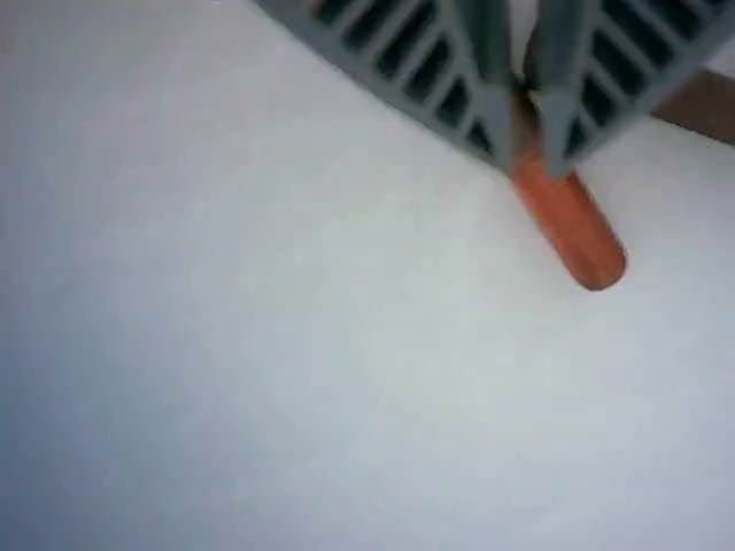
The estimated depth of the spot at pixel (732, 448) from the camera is 6 inches.
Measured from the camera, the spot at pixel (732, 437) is 6 inches away.
